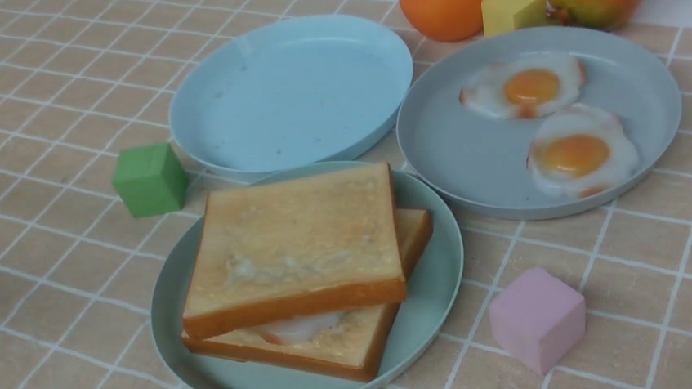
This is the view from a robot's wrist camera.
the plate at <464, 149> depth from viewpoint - 0.50 m
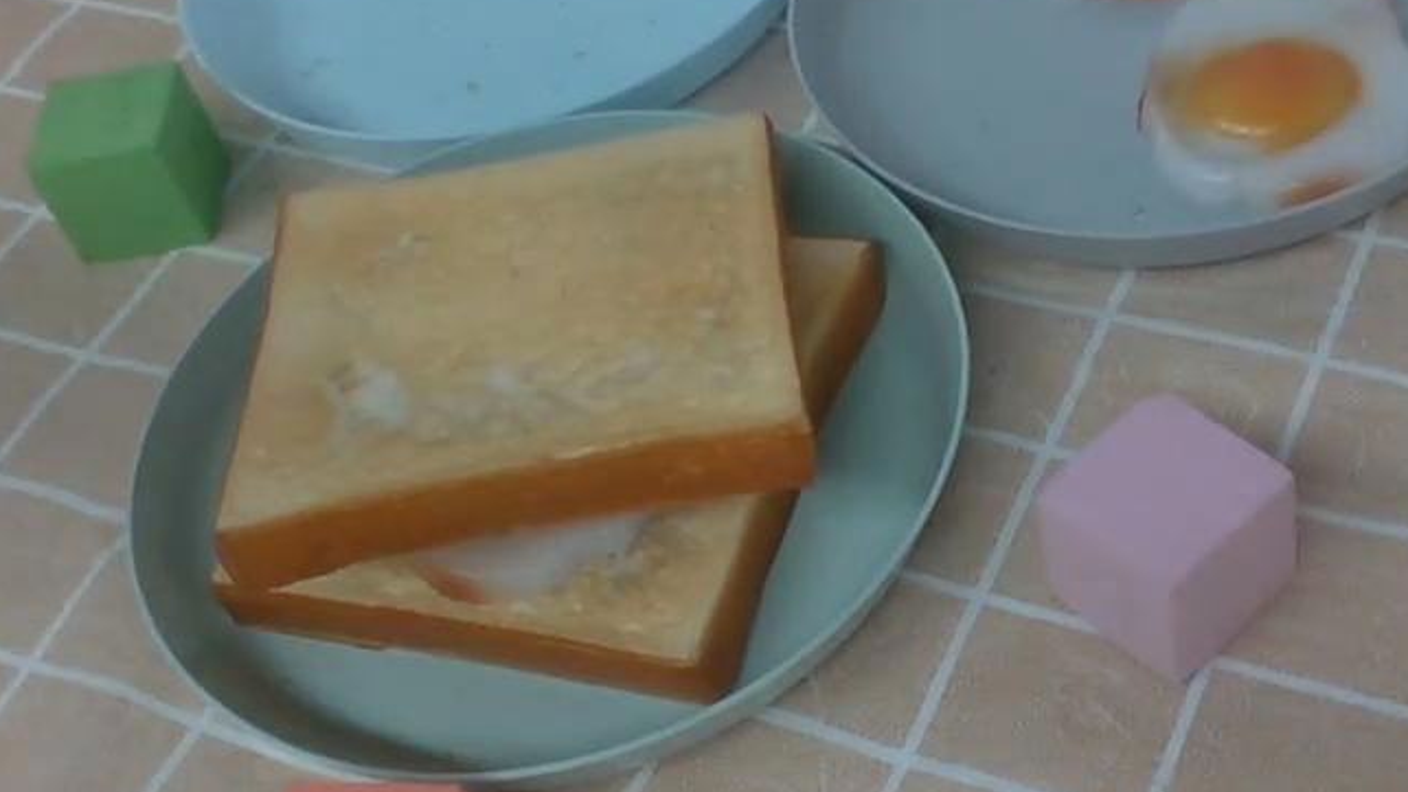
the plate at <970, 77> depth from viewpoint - 0.50 m
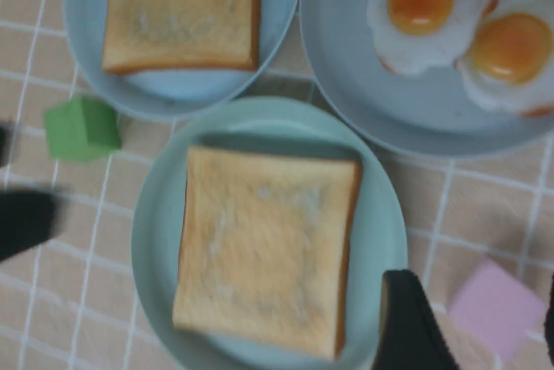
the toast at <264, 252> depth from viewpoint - 0.30 m
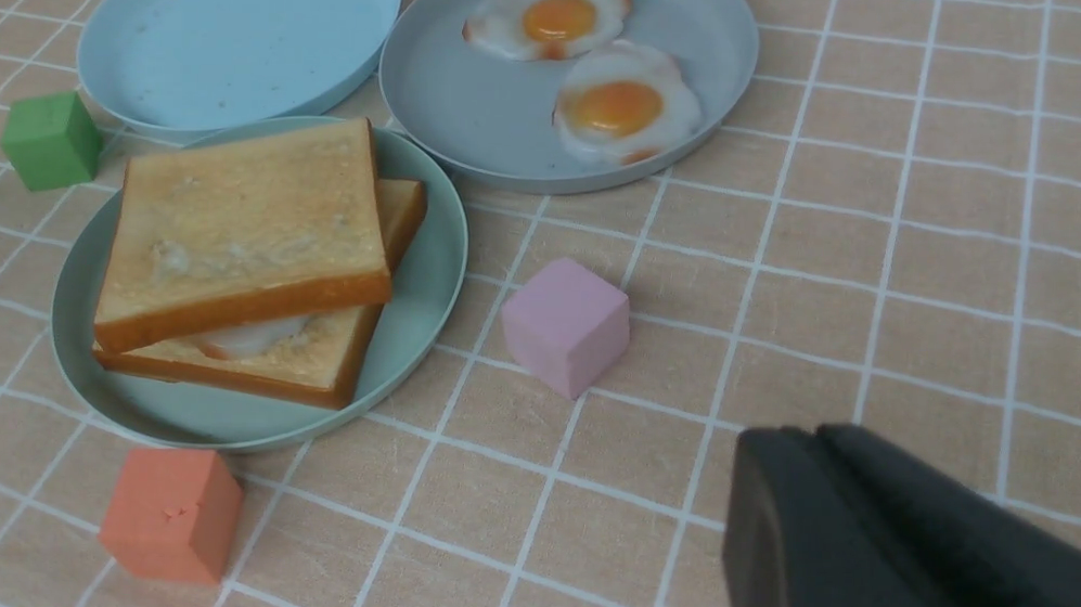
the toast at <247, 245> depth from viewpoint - 0.40 m
